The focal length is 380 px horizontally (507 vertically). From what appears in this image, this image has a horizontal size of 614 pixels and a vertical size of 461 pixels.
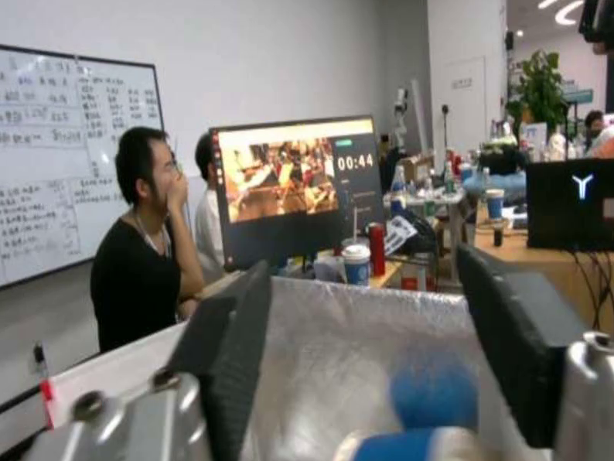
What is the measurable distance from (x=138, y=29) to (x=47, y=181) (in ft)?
3.52

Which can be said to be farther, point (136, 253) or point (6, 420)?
point (6, 420)

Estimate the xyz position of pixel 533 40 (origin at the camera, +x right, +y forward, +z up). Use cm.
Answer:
(334.5, 538.0, 210.0)

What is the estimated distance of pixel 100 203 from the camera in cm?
233.9

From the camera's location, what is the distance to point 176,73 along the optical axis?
9.716 feet

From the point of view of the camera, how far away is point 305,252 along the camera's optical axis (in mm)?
1354

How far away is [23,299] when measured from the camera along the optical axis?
2.17 meters

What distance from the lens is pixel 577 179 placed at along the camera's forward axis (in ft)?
4.06

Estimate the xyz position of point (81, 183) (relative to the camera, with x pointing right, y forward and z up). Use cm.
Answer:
(-129.5, 225.0, 19.9)

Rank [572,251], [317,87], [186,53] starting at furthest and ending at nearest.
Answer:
[317,87]
[186,53]
[572,251]

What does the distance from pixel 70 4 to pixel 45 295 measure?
1.30 metres

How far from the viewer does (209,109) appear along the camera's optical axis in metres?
3.22

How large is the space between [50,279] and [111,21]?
1290 mm

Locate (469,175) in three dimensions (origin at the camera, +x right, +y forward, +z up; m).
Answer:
(1.148, 2.604, 0.288)

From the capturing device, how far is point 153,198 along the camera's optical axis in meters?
1.53

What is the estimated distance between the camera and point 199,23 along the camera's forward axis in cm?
319.4

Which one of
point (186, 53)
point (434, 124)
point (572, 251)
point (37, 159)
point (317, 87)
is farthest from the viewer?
point (434, 124)

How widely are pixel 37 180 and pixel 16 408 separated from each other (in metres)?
0.96

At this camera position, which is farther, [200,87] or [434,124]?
[434,124]

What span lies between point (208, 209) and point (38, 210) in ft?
2.98

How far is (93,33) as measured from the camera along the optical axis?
2450 millimetres

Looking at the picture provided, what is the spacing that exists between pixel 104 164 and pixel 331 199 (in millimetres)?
1657

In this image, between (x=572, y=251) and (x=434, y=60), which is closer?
(x=572, y=251)
